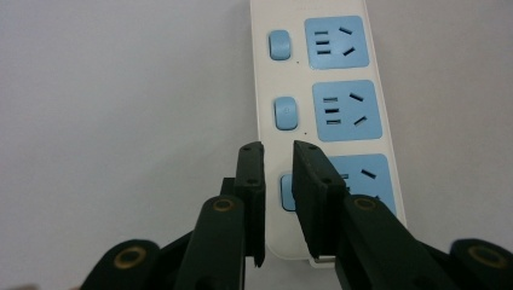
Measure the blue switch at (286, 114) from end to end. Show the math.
Physical span ≈ 1.8 cm
Edges: (286, 97), (286, 129)
Apparent span = 129 − 97 = 32 px
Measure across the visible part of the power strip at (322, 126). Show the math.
Physical span ≈ 6.9 cm
Edges: (260, 131), (387, 122)
Apparent span = √((387 − 260)² + (131 − 122)²) = 127 px
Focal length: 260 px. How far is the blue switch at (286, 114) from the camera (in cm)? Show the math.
Distance = focal length × physical span ÷ apparent span = 260 × 1.8 ÷ 32 = 14.6 cm
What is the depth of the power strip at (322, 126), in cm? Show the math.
Distance = focal length × physical span ÷ apparent span = 260 × 6.9 ÷ 127 = 14.1 cm
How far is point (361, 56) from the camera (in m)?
0.150
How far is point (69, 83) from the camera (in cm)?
18.3
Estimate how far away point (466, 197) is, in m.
0.157
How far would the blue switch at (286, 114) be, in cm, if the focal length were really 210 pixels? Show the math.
Distance = focal length × physical span ÷ apparent span = 210 × 1.8 ÷ 32 = 11.8 cm
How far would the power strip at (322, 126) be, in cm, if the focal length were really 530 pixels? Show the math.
Distance = focal length × physical span ÷ apparent span = 530 × 6.9 ÷ 127 = 28.8 cm
